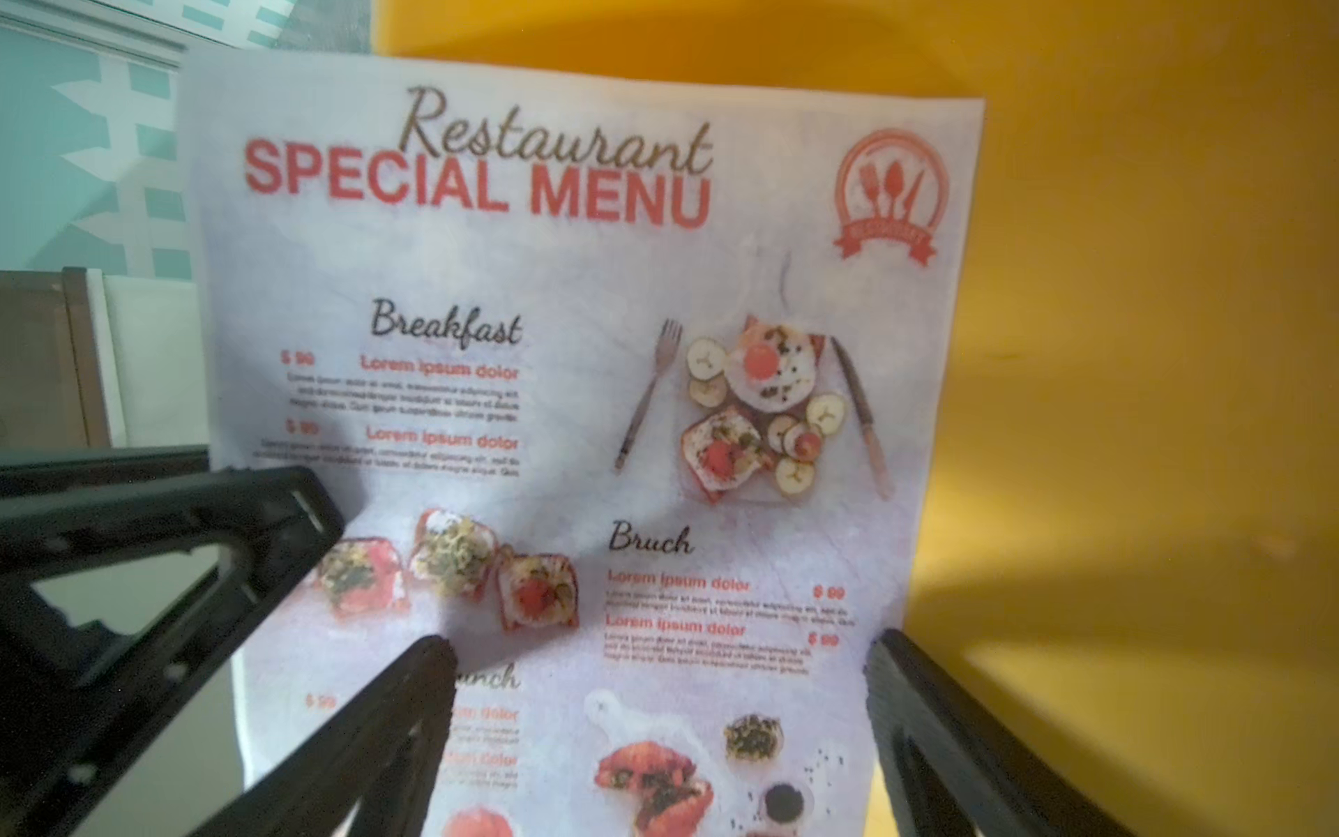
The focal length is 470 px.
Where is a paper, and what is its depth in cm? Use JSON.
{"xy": [490, 245], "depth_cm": 8.8}
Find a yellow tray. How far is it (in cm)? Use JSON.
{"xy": [1127, 577], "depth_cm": 7.5}
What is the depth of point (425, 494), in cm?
9.7
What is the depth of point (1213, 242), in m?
0.065
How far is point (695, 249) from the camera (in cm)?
8.7
